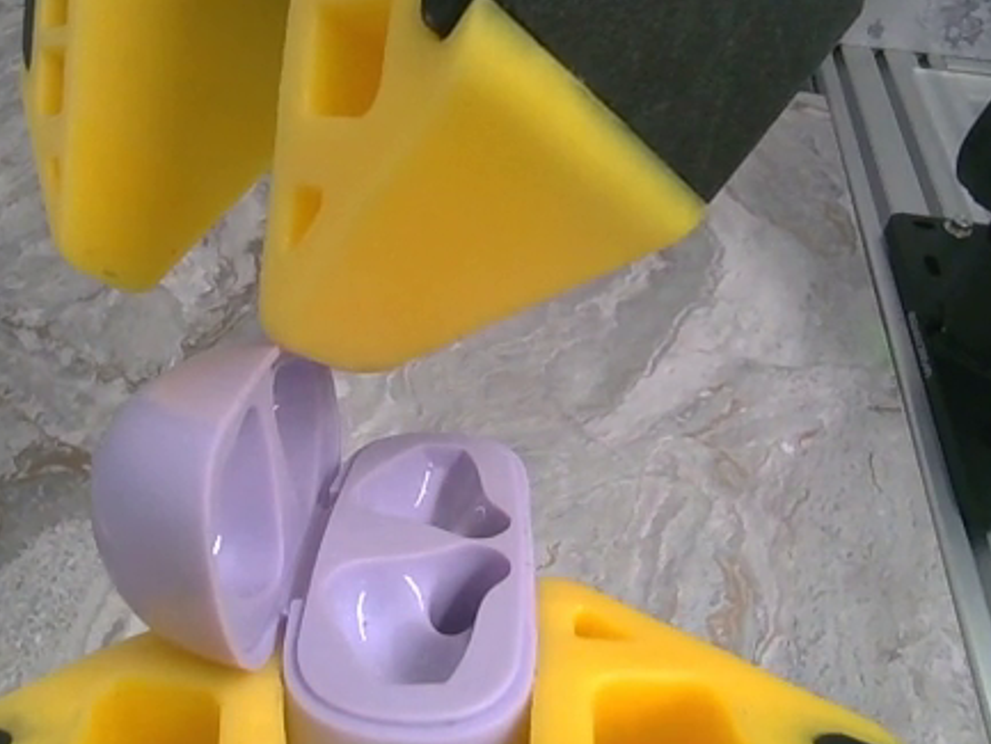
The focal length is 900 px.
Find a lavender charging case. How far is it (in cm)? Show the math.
Pixel: (387, 559)
Edges: (124, 598), (534, 598)
Size in the image = 534 - 124 = 410 px
Physical size ~ 3.2 cm
Distance from the camera = focal length * physical size / size in the image = 900 * 3.2 / 410 = 7.0 cm
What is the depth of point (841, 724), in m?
0.064
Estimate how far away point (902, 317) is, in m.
0.434
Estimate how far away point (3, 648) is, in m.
0.311
